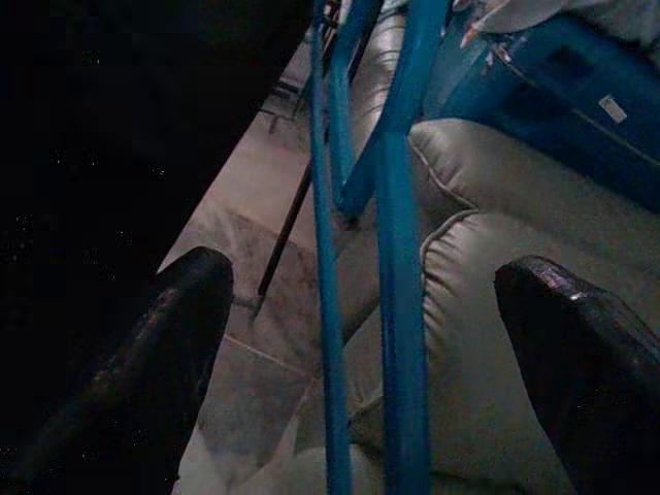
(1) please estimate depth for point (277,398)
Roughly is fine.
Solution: 0.76 m, roughly.
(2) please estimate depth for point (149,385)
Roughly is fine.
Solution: 0.06 m, roughly.
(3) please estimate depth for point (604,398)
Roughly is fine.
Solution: 0.06 m, roughly.
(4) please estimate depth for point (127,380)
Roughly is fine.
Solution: 0.06 m, roughly.
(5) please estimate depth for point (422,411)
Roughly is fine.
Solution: 0.09 m, roughly.
